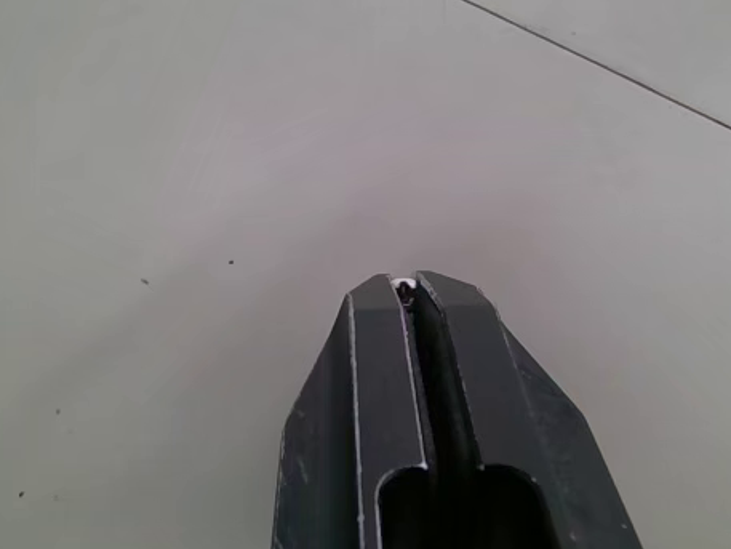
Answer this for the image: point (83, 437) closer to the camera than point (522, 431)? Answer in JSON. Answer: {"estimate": false}
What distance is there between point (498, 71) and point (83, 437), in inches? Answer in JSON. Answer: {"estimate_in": 5}
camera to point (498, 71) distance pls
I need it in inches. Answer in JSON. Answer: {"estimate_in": 6}
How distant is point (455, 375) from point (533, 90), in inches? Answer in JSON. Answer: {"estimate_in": 4}
